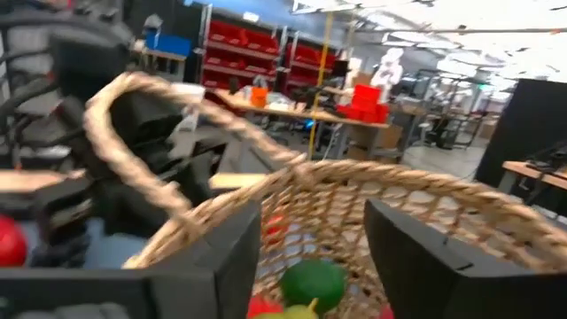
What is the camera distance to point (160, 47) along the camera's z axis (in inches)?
132.07

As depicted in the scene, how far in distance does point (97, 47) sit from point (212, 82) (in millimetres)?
3620

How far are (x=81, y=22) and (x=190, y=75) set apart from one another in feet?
11.870

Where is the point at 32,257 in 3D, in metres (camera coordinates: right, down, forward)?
(-0.266, 0.101, 0.302)

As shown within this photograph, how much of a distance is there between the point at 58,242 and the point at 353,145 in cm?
328.9

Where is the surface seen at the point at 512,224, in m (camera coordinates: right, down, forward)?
(0.158, 0.044, 0.198)

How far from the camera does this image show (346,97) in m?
3.022

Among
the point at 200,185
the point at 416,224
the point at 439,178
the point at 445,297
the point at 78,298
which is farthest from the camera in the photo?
the point at 200,185

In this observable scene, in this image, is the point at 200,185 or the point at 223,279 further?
the point at 200,185

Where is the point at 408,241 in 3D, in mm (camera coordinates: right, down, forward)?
(32, 21, 75)

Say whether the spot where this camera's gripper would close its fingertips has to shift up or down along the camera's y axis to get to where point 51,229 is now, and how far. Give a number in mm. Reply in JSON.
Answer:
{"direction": "down", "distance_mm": 33}

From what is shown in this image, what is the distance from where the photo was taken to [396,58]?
118.00 inches

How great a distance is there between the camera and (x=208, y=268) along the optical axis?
0.059 meters

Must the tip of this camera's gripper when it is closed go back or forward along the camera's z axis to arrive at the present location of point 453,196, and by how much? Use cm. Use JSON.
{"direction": "forward", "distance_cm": 10.7}

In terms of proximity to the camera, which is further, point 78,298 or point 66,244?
point 66,244

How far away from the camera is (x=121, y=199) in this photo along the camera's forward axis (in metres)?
0.231

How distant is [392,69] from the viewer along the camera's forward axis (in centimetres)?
300.6

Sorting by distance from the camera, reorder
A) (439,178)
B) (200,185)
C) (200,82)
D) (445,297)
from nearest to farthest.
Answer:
1. (445,297)
2. (439,178)
3. (200,185)
4. (200,82)

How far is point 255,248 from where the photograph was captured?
9.1 centimetres

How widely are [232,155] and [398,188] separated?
10.154 feet

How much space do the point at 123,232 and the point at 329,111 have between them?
277.0 centimetres

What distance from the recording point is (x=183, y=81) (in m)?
3.597

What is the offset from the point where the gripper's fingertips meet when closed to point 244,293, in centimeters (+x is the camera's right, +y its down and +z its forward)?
(-2.2, 1.8, -3.0)

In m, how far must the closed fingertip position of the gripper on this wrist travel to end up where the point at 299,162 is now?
0.136

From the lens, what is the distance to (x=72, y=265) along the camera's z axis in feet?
1.084

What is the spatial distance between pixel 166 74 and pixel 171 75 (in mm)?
63
